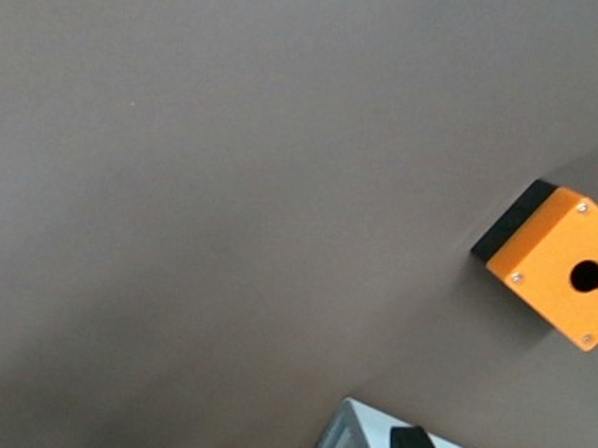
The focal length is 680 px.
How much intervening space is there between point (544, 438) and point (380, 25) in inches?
13.12

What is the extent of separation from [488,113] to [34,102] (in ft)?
1.00

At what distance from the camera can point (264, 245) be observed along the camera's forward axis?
47.6 cm

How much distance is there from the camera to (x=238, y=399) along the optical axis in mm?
505

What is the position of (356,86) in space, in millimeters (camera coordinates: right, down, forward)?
(37, -91, 454)

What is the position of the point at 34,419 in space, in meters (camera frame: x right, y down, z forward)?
(-0.196, 0.145, 0.492)

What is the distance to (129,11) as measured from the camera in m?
0.43

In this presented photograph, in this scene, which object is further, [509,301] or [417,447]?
[509,301]

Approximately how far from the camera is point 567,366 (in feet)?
1.72

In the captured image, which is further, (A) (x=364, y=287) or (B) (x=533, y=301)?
(A) (x=364, y=287)

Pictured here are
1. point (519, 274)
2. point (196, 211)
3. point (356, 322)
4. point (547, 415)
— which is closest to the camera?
point (519, 274)

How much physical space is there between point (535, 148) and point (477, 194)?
0.162 feet

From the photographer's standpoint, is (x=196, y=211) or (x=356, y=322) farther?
(x=356, y=322)

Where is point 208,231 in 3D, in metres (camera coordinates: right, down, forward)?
(-0.063, 0.005, 0.470)

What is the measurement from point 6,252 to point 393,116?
282 mm

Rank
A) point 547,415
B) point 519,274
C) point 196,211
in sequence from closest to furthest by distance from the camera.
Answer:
point 519,274
point 196,211
point 547,415

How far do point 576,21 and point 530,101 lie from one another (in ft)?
0.19

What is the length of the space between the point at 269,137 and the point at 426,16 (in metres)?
0.13

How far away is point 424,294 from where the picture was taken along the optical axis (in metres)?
0.50

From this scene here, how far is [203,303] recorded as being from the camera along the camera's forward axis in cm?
48.3

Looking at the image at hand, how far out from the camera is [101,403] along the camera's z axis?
1.623 ft

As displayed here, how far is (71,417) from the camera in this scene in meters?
0.49

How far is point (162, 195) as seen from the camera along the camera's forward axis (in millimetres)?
460
